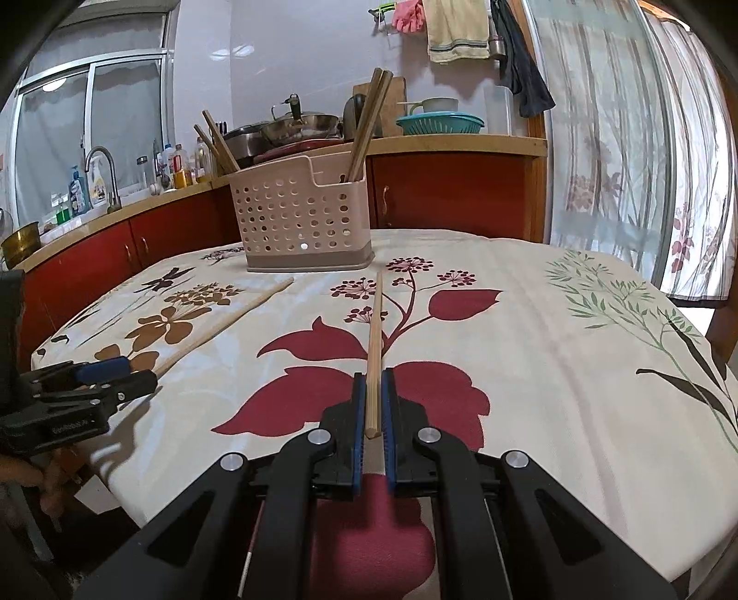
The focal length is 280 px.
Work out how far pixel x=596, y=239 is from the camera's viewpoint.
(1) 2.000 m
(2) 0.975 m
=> 2
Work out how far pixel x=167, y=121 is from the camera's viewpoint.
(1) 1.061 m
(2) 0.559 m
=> 1
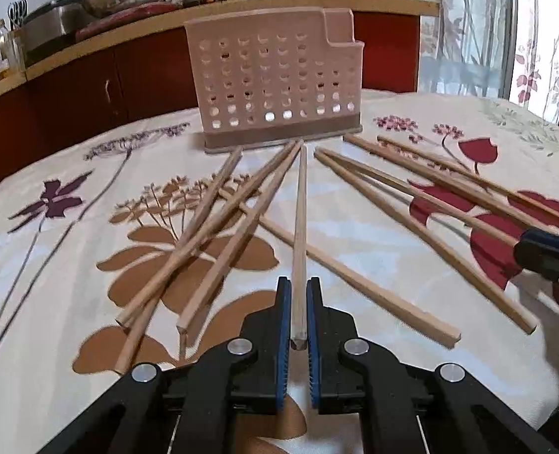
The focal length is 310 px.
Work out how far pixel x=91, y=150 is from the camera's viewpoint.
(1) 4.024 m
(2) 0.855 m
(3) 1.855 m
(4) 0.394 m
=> 4
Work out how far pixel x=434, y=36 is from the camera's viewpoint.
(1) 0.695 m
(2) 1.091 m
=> 2
